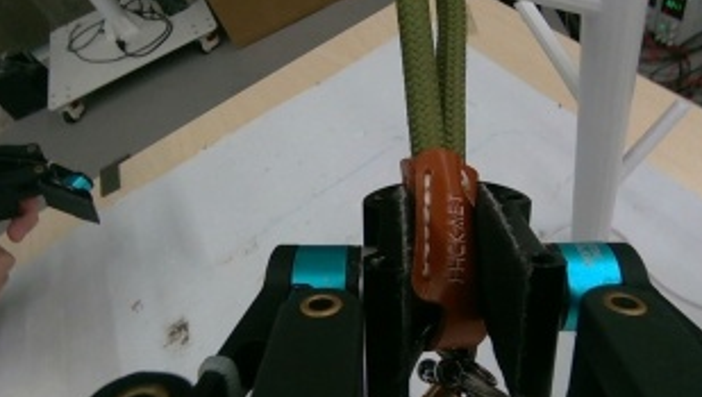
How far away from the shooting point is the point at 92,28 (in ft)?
6.951

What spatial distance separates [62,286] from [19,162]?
132 millimetres

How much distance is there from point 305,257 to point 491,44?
0.449 metres

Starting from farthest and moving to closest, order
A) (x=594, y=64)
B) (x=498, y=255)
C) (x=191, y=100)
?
(x=191, y=100), (x=594, y=64), (x=498, y=255)

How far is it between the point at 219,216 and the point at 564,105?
298 mm

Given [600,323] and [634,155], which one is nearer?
[600,323]

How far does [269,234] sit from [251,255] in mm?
21

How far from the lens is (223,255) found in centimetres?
39.6

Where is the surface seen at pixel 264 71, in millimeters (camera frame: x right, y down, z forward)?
(-290, -433, 1720)

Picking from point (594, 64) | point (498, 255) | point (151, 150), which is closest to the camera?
point (498, 255)

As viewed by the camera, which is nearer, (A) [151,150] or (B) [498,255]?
(B) [498,255]

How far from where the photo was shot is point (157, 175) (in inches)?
20.22

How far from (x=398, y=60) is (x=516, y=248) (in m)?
0.432

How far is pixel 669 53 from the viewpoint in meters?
1.227

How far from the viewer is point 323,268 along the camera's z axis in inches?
3.26

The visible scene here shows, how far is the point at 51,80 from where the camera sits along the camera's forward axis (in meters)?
1.938

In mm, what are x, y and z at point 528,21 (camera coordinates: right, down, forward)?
(76, -76, 207)

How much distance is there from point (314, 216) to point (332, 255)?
30.7cm

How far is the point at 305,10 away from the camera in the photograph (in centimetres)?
185.1

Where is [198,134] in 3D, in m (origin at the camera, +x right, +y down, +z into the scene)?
(-0.160, -0.067, 0.539)

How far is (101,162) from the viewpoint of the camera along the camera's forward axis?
1.670 meters

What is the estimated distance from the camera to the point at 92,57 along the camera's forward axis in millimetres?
1955
